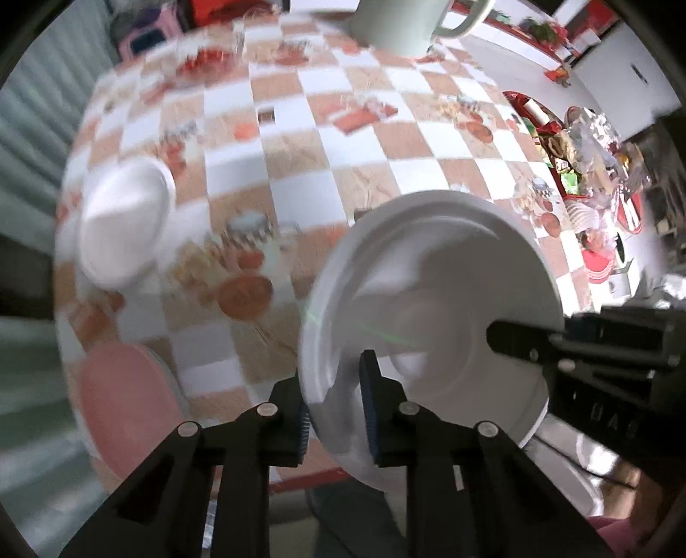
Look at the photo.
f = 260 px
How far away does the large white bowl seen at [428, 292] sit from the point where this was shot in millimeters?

131

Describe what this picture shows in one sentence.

A black gripper holds a large white bowl over a table with a checked, food-patterned covering, where a smaller white dish, a pink dish and a pale pitcher or mug also sit.

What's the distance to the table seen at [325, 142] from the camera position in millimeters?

250

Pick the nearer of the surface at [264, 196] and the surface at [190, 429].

surface at [190, 429]

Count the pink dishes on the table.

One

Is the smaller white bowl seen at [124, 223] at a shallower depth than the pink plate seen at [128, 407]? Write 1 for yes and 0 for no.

0

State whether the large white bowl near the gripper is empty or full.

Empty

